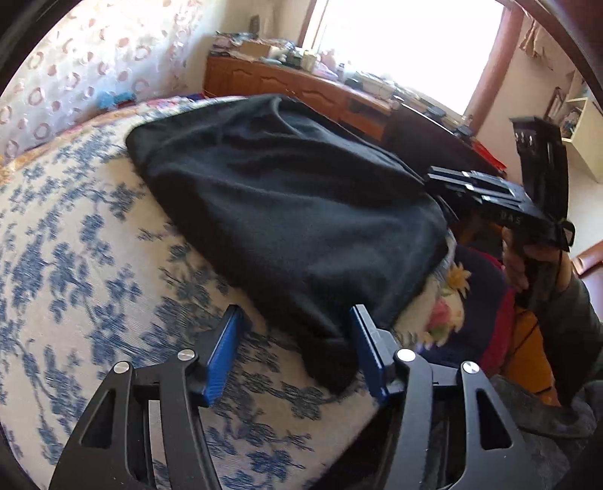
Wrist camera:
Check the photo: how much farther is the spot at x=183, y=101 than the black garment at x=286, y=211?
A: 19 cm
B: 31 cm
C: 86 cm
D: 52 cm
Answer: C
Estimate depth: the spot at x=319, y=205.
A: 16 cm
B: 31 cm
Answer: A
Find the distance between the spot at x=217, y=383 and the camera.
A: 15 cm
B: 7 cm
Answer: B
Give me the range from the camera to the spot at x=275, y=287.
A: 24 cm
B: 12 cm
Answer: B
